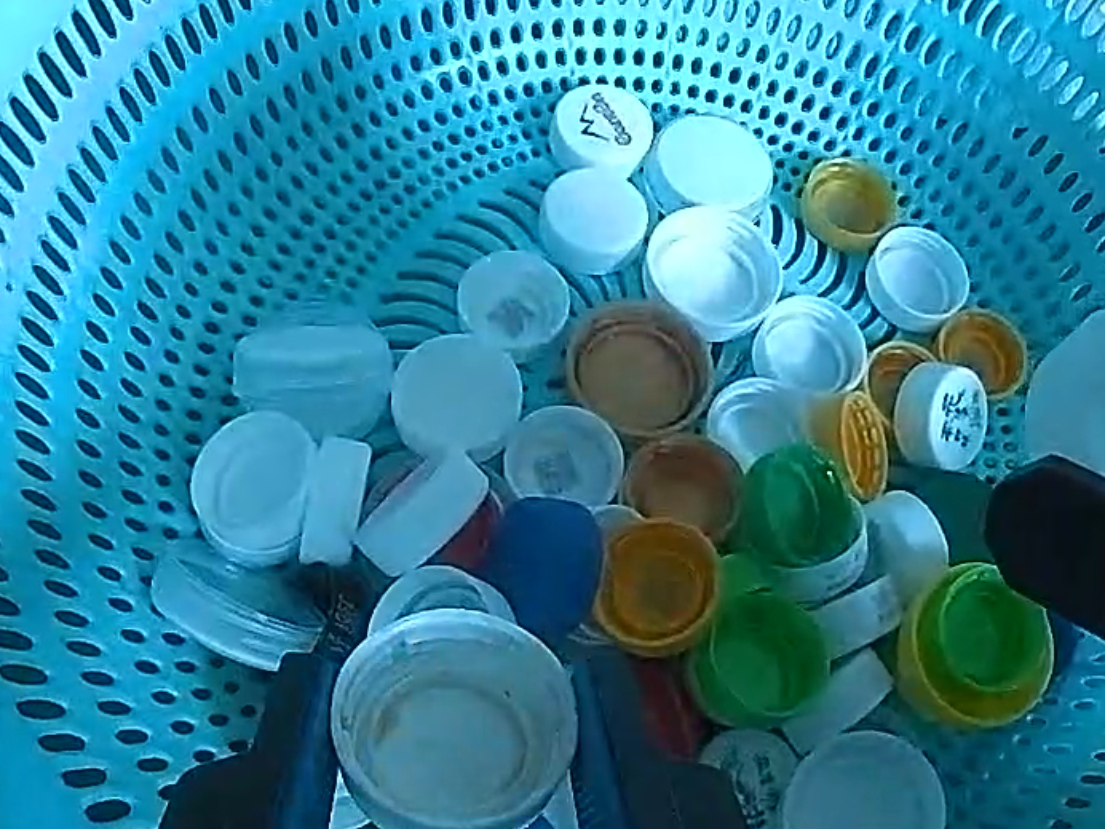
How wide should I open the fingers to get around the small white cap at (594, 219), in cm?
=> approximately 3.3 cm
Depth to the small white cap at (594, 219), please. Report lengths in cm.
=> approximately 27.5 cm
